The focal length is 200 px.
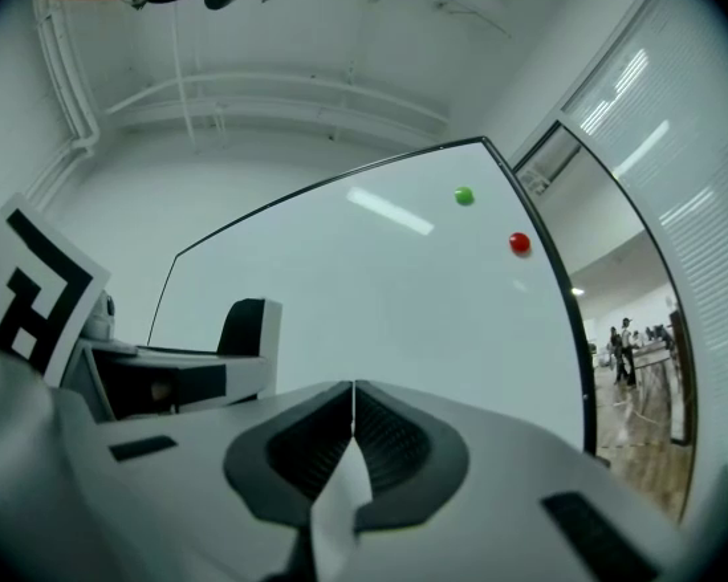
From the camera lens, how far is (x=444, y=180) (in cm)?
31.7

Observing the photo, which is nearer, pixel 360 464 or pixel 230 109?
pixel 360 464

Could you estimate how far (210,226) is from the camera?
1132 millimetres

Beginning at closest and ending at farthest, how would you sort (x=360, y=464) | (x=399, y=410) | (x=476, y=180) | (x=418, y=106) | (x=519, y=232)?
(x=399, y=410), (x=360, y=464), (x=519, y=232), (x=476, y=180), (x=418, y=106)

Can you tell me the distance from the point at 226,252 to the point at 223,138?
1783mm

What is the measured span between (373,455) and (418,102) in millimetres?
2582

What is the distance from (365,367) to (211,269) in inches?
20.56

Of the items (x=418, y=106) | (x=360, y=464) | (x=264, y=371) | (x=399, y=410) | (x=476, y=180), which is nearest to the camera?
(x=399, y=410)

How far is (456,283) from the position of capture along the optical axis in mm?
251

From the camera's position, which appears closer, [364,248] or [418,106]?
[364,248]

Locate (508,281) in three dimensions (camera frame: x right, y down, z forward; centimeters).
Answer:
(18.4, -1.0, 22.6)

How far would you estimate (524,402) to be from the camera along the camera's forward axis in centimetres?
17.3

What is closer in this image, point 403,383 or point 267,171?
point 403,383

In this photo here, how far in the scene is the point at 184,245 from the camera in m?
1.034

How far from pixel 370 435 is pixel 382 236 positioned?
0.920 ft

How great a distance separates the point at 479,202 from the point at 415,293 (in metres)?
0.185

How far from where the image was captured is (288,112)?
1.343 metres

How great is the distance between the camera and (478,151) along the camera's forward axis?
0.316 m

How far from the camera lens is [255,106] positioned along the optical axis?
1.207 meters

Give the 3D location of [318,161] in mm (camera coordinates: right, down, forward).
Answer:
(-427, -1243, 1669)

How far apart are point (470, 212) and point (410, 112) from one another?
86.07 inches

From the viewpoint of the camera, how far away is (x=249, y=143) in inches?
57.70

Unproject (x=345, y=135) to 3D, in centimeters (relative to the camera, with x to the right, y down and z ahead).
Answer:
(-19.6, -172.9, 186.8)
